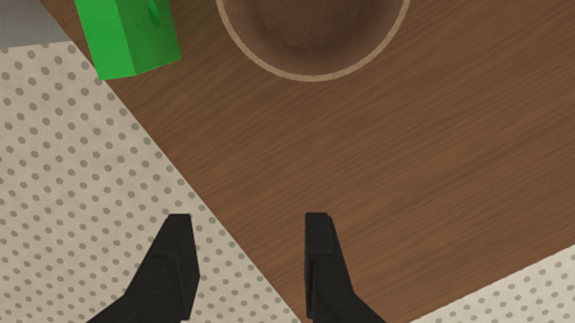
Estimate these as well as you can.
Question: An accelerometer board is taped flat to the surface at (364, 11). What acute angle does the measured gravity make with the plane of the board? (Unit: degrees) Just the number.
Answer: 10

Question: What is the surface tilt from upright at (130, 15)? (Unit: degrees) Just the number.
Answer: 0

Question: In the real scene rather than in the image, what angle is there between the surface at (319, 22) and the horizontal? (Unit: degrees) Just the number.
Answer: 0

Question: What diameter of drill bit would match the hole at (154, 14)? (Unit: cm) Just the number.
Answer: 1.8

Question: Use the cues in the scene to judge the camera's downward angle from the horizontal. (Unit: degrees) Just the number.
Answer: 70

